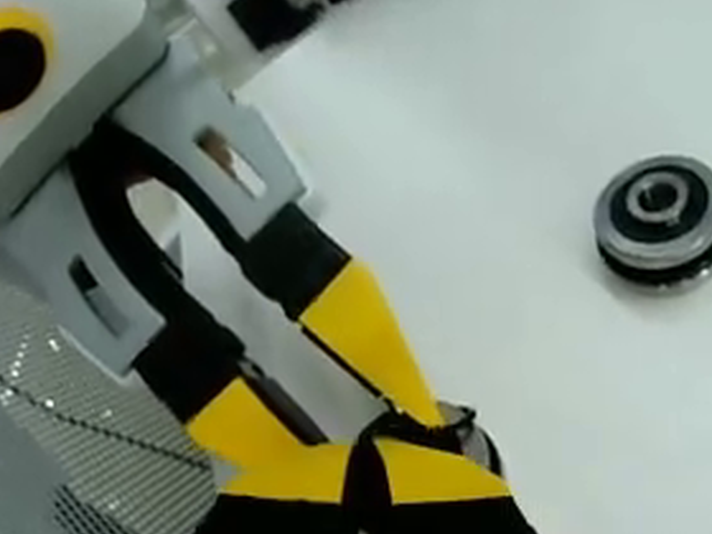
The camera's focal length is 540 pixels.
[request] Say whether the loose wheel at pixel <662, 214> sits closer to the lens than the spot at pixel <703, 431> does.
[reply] nope
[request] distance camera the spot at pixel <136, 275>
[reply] about 13.9 cm
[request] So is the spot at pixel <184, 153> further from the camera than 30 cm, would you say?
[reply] nope
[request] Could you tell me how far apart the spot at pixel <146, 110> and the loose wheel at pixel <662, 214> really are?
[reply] about 15.0 cm
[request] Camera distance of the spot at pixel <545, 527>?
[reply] about 12.1 cm
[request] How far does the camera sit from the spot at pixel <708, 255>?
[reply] about 12.9 cm
